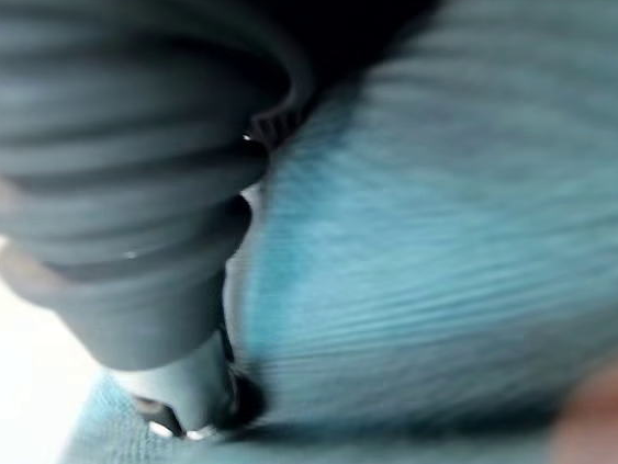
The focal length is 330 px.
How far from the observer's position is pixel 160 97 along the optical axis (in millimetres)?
78

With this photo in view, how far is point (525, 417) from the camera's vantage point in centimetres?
6.7

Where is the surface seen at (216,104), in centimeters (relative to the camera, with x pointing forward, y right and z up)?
(8.7, -2.3, 3.2)

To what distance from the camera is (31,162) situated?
74mm

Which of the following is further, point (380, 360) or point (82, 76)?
point (380, 360)

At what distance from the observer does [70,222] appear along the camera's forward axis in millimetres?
81

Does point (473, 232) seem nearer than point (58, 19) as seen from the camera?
No

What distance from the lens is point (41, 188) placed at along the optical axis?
0.079 m

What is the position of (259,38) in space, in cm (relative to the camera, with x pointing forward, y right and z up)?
(9.6, -1.4, 5.3)

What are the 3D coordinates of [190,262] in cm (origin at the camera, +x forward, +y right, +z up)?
(8.4, -3.0, -0.8)

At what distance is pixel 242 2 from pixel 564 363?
11.2cm

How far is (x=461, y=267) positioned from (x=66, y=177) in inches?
3.99

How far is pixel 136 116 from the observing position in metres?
0.077

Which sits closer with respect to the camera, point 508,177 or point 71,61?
point 71,61

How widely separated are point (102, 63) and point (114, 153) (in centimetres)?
1.8

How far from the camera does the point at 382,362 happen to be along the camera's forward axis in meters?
0.095

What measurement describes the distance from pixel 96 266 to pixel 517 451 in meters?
0.109

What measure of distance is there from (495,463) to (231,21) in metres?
0.114

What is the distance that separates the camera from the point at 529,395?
0.070 metres

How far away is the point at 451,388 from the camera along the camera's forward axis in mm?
80
